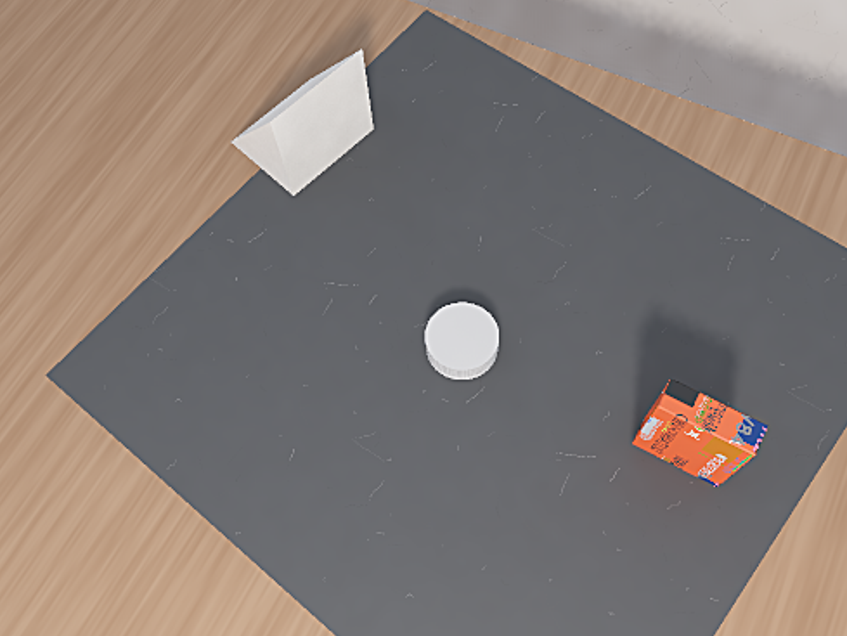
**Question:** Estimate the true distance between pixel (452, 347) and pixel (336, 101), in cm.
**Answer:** 16 cm

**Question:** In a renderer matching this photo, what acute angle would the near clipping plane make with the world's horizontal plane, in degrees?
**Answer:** 26°

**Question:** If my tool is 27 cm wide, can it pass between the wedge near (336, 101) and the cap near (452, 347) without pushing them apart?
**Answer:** Nope

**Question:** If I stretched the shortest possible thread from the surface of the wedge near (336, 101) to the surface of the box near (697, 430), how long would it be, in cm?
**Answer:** 25 cm

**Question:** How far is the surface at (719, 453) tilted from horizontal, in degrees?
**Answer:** 90°

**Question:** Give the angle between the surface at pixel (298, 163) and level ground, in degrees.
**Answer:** 90°

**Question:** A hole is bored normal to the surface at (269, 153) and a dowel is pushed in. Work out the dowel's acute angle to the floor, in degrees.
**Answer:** 0°

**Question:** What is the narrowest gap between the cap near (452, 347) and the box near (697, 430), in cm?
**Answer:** 9 cm

